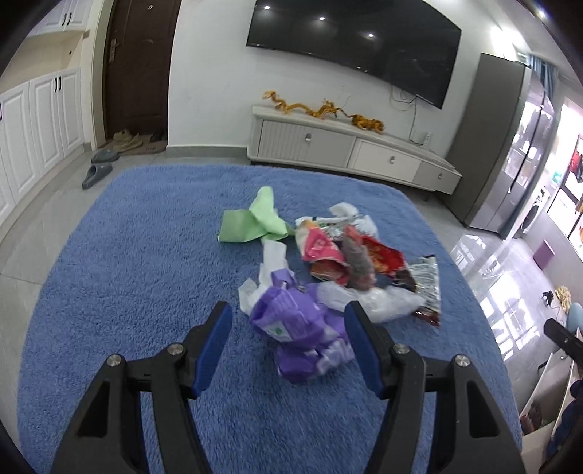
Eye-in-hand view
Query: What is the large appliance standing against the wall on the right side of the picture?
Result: It is a refrigerator.
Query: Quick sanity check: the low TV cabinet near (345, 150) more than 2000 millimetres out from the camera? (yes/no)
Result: no
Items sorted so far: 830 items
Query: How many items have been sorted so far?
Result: A total of 830 items have been sorted so far.
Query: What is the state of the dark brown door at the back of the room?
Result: Shut
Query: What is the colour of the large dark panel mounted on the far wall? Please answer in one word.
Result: Black
